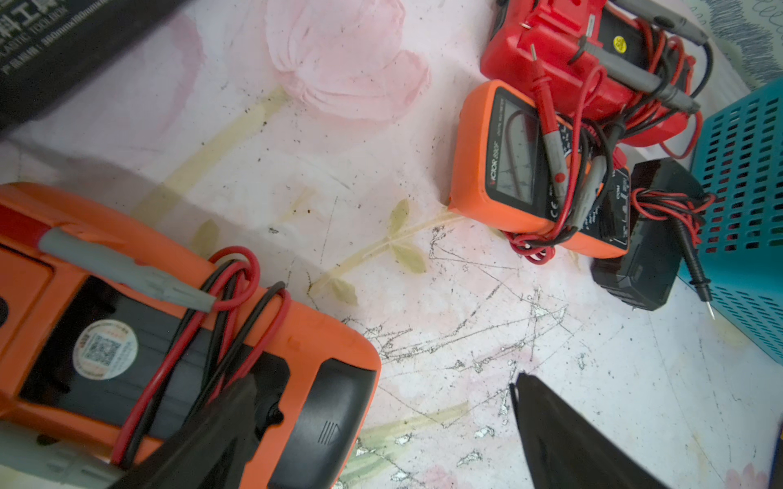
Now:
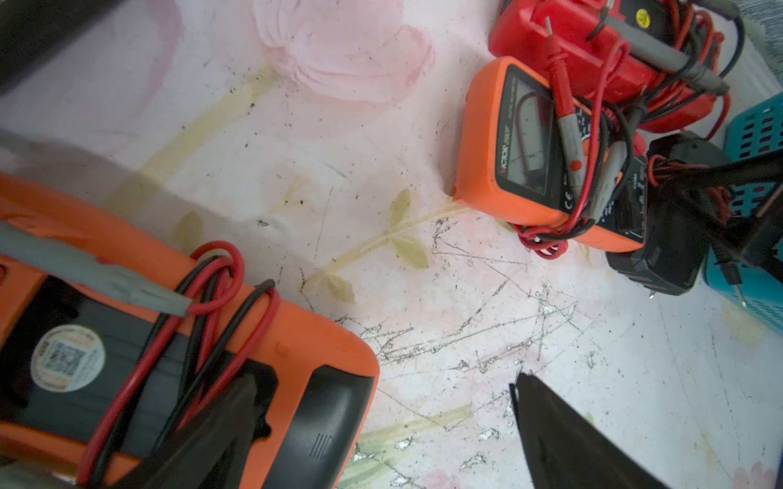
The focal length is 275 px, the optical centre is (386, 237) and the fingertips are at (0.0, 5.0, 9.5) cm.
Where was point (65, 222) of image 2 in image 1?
[103, 229]
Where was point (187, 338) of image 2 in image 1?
[210, 332]
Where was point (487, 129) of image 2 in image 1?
[478, 145]
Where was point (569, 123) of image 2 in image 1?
[553, 139]
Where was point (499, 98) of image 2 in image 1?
[488, 117]
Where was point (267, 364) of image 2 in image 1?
[280, 356]
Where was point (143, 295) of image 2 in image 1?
[174, 292]
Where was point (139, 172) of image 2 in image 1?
[163, 184]
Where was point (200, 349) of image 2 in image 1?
[222, 343]
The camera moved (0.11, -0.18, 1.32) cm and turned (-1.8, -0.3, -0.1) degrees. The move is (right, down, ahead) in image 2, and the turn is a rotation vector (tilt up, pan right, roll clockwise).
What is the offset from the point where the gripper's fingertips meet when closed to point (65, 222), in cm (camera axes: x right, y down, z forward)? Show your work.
Match in image 1: (103, 229)
Lens distortion: small
Corrected for the turn = (103, 229) rotated by (1.8, 0.3, 0.1) degrees = (106, 220)
Shift in x = 106 - 65 = 41 px
Pixels from centre = 106 - 386 = -280 px
Depth = (focal length · move right - pixels from centre · move ahead) / shift = (275 · 0.11 - (-280) · 1.32) / 41 = (30.25 - (-369.6)) / 41 = 399.85 / 41 = 9.8 cm
Right of the camera = (x - centre x) · depth / focal length = (65 - 386) · 9.8 / 275 = -11.4 cm
Down from the camera = (y - centre y) · depth / focal length = (222 - 237) · 9.8 / 275 = -0.5 cm
Offset = (right, down, depth) - fingertips = (-11.4, -0.5, 9.8) - (0.0, 5.0, 9.5) = (-11.4, -5.5, 0.3) cm
Between the fingers? no
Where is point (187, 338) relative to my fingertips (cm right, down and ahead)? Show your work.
Match in image 1: (210, 332)
Lens distortion: small
Corrected for the turn = (210, 332) rotated by (1.8, 0.3, 0.1) degrees = (214, 322)
Shift in x = 214 - 187 = 27 px
Pixels from centre = 214 - 386 = -172 px
Depth = (focal length · move right - pixels from centre · move ahead) / shift = (275 · 0.11 - (-172) · 1.32) / 27 = (30.25 - (-227.04)) / 27 = 257.29 / 27 = 9.5 cm
Right of the camera ≈ -6.9 cm
Down from the camera ≈ 3.3 cm
Offset = (right, down, depth) - fingertips = (-6.9, 3.3, 9.5) - (0.0, 5.0, 9.5) = (-6.9, -1.7, 0.0) cm
Between the fingers? no
